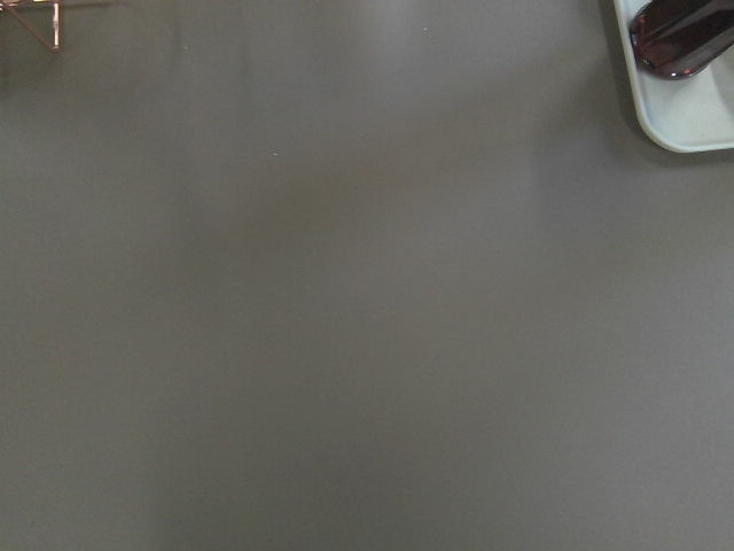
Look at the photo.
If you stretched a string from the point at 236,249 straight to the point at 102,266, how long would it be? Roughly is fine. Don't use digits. Nine centimetres
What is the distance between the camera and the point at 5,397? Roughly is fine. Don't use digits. Thirty-six centimetres
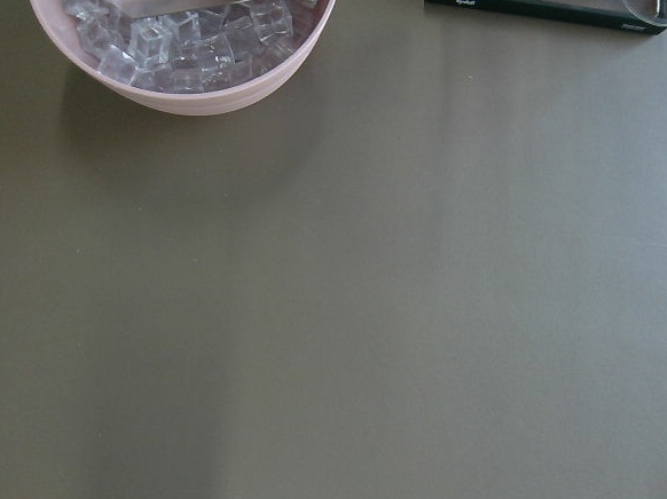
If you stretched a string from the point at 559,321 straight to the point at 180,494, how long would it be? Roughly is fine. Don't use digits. Thirty centimetres
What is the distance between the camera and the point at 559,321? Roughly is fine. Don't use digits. Forty-one centimetres
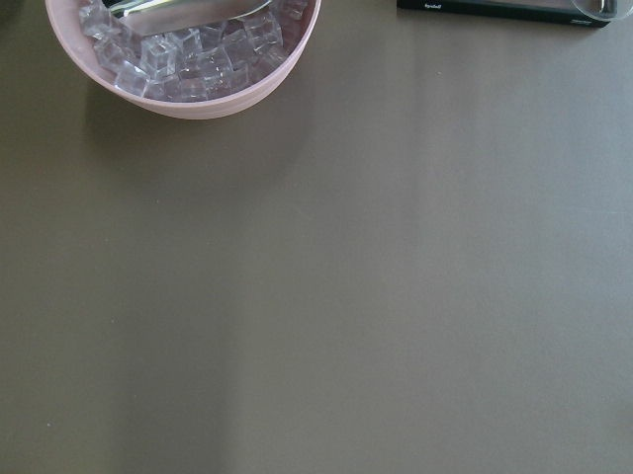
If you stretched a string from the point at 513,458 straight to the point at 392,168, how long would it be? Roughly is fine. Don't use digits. Twenty-seven centimetres
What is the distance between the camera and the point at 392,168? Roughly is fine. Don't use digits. Forty-one centimetres
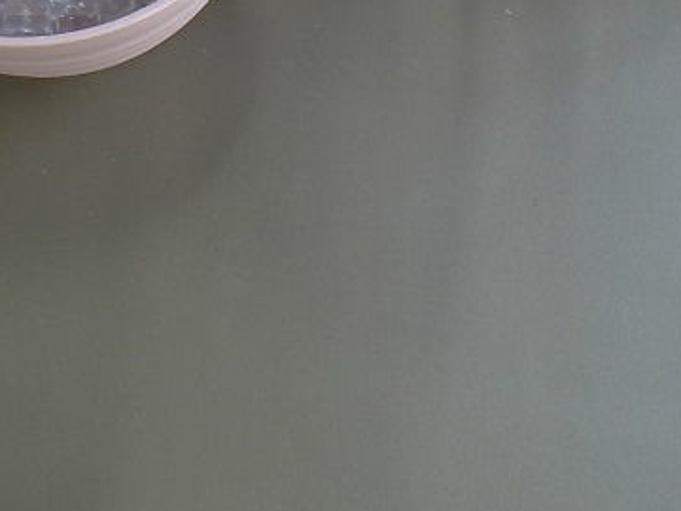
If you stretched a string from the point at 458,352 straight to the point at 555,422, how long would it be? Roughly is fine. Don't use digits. Five centimetres
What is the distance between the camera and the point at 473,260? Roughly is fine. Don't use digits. Forty-one centimetres
